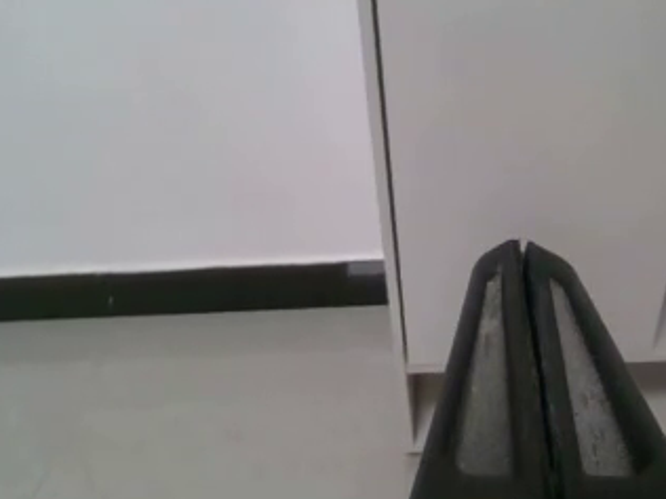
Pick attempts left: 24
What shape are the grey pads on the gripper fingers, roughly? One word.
Triangular

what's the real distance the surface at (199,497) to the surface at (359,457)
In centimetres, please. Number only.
14.9

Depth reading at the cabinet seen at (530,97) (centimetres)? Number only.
42.8

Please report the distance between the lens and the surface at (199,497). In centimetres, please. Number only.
65.1

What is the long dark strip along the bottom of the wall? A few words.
a black baseboard

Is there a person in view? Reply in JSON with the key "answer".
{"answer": "no"}

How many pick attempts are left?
There are 24 pick attempts left.

